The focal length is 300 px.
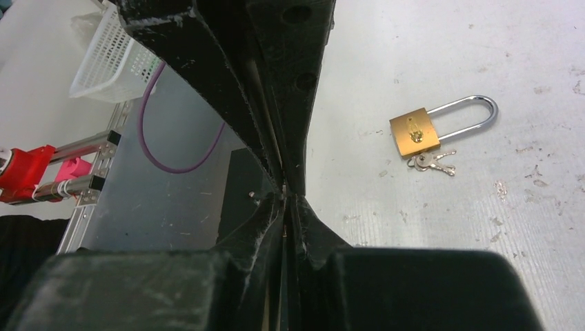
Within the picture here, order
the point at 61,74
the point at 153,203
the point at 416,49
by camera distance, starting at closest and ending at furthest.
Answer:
the point at 416,49 < the point at 153,203 < the point at 61,74

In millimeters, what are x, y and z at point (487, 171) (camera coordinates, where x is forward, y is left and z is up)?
(318, -211, -7)

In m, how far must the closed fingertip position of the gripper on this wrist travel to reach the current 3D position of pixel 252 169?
0.33

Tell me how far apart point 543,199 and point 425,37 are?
0.878 ft

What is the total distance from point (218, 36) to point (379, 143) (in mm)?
340

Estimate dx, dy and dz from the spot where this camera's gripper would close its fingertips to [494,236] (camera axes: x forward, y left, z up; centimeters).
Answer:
(14.1, -20.3, -5.2)

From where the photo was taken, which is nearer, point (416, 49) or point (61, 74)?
point (416, 49)

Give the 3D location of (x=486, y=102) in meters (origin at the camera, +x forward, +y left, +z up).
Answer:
(0.348, -0.230, 0.073)

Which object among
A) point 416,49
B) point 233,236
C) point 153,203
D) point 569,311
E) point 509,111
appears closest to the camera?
point 233,236

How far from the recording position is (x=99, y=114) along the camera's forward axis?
2346 millimetres

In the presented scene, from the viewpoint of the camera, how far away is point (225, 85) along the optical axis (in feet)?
0.34

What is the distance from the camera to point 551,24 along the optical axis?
35.3cm

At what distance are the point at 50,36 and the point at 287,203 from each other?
2.81 meters

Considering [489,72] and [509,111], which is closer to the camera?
[509,111]

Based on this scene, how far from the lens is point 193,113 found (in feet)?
2.08

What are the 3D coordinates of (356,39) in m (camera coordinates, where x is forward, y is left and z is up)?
(0.498, -0.110, 0.209)

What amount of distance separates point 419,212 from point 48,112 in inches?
98.95

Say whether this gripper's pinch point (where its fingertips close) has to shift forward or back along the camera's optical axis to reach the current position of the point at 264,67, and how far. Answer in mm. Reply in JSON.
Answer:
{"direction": "back", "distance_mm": 43}

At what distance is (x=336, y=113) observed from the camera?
450 mm

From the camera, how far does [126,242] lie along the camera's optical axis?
557 mm

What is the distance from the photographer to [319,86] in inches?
19.35

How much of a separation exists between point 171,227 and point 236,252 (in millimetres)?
485

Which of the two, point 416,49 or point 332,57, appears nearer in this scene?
point 416,49

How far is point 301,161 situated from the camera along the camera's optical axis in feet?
0.47

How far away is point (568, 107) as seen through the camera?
307mm

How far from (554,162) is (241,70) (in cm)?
33.9

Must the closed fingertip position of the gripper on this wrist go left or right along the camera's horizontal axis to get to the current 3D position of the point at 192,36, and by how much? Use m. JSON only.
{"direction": "left", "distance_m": 0.024}
